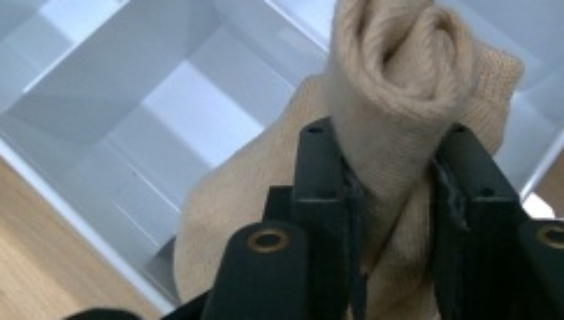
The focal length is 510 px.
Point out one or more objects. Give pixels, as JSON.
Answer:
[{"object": "sock", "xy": [402, 82]}]

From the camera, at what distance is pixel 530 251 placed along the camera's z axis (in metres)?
0.061

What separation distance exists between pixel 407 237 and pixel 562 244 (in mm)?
27

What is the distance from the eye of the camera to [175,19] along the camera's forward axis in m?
0.184

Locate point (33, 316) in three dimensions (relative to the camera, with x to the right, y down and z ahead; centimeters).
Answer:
(-8.9, 5.6, 19.8)

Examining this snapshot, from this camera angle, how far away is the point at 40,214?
0.675 ft

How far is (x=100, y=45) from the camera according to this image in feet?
0.538

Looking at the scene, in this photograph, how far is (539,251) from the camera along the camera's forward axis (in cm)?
6.1

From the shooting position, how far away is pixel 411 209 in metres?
0.084

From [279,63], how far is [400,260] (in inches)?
4.89

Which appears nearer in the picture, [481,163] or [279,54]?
[481,163]

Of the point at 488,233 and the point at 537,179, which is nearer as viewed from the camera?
the point at 488,233

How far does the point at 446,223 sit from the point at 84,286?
0.162m

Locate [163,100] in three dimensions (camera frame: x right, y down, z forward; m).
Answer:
(-0.047, -0.024, 0.208)

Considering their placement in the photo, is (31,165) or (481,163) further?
(31,165)

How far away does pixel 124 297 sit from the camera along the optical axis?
19.8cm

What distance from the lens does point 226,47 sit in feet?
0.694

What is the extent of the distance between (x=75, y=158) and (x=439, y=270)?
0.458 feet
